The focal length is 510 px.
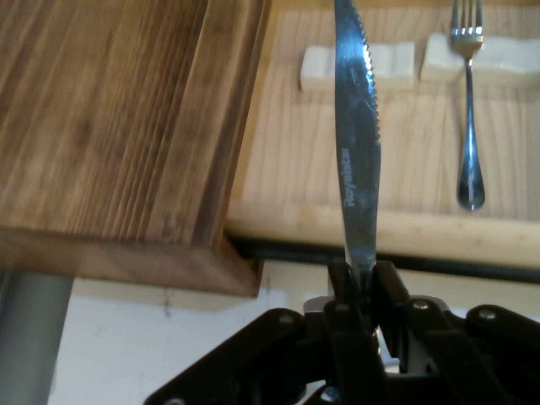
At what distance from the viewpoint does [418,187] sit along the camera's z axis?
440 millimetres

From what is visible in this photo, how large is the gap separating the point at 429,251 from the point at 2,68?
1.250 ft

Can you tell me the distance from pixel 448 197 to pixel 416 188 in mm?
27

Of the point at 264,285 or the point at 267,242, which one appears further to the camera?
the point at 264,285

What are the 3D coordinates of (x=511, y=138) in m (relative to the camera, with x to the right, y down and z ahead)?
(0.206, -0.054, 0.440)

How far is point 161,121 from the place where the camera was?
387 millimetres

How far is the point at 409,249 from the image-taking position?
1.167ft

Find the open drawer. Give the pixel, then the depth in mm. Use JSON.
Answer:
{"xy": [396, 227], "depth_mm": 337}

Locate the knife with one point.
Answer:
(357, 144)

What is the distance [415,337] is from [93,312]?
1.396 feet

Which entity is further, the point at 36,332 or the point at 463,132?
the point at 36,332

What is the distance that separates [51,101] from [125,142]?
84 millimetres

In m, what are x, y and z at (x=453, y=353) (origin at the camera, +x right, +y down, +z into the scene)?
(0.038, 0.031, 0.107)

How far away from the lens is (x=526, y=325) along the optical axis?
13.0cm

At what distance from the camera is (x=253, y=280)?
0.442 meters

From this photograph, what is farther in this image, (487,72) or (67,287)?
(67,287)

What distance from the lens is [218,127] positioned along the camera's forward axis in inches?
14.73

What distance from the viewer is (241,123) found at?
1.236ft

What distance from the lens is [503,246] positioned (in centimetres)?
32.4
